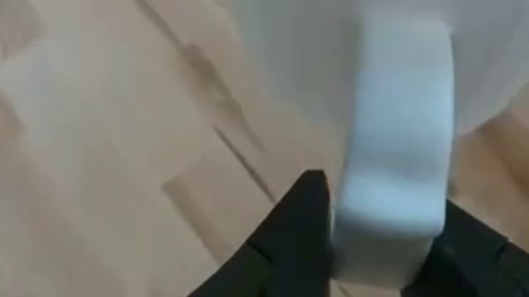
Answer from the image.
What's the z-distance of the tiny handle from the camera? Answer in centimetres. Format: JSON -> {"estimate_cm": 7.4}
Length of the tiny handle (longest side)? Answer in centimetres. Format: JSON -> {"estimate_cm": 4.0}
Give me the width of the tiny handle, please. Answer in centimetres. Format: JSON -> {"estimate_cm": 1.4}
